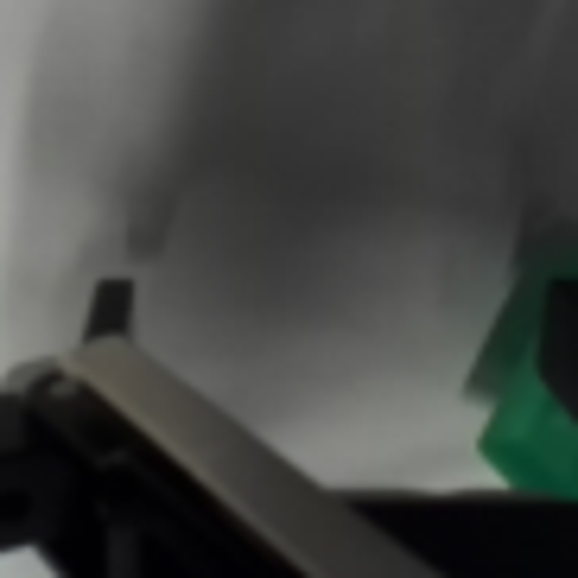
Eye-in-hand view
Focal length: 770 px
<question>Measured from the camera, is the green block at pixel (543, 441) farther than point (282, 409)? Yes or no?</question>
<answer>No.</answer>
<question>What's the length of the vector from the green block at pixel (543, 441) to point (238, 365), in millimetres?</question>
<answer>68 mm.</answer>
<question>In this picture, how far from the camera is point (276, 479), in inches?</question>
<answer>3.4 in.</answer>
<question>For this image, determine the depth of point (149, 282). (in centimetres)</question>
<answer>18.0 cm.</answer>
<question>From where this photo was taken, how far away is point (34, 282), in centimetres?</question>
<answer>17.7 cm.</answer>
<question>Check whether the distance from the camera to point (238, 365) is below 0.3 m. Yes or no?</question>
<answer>Yes.</answer>
